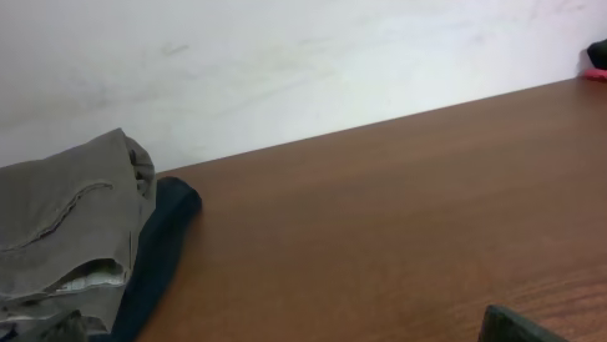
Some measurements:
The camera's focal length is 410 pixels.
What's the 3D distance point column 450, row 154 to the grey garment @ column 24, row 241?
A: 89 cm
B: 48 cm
B: 48 cm
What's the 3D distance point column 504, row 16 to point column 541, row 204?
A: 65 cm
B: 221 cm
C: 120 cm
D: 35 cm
D: 35 cm
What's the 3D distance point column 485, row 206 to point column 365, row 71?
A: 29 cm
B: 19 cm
A: 29 cm
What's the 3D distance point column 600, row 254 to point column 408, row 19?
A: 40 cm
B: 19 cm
A: 40 cm
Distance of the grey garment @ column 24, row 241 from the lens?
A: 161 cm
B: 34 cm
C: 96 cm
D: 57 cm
B: 34 cm
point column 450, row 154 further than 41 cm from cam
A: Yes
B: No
A: Yes
